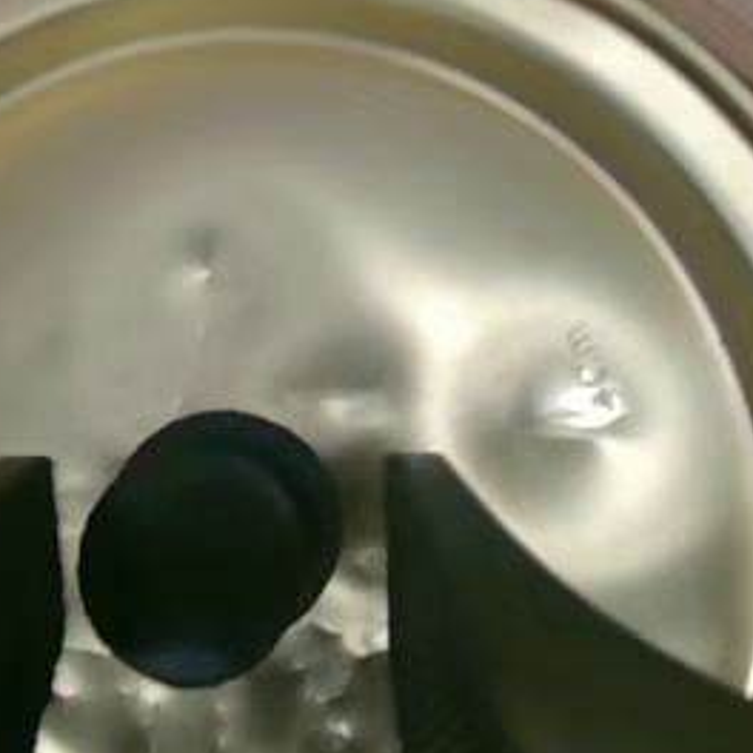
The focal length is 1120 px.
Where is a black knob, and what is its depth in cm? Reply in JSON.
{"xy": [212, 549], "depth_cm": 11.0}
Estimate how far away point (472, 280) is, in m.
0.14
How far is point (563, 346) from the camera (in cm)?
13.9
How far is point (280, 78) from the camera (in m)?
0.15
